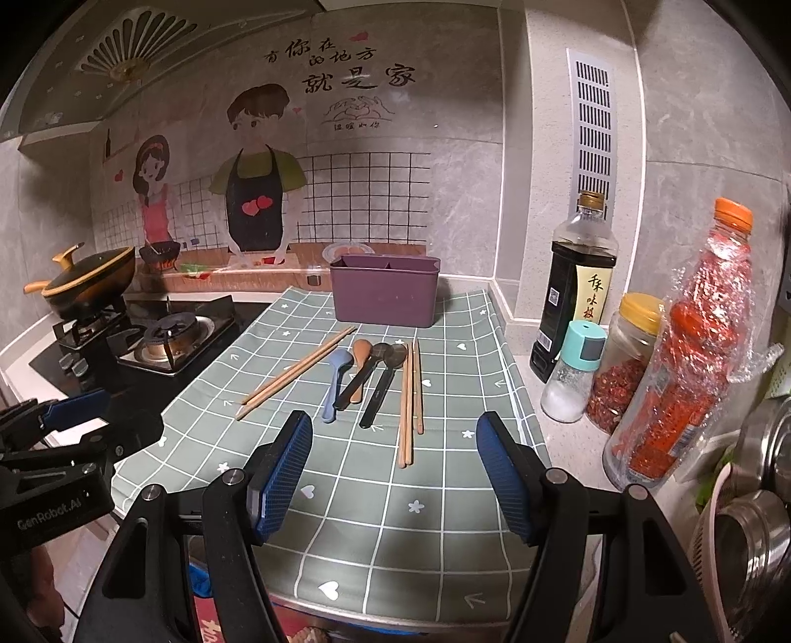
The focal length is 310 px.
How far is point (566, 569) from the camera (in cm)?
4.1
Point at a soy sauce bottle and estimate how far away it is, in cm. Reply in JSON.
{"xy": [583, 242], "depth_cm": 29.8}
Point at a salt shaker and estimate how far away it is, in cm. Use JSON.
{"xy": [564, 398], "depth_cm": 31.5}
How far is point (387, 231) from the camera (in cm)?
60.6
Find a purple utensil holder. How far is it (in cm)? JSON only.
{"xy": [374, 289], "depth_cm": 51.6}
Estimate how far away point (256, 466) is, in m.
0.079
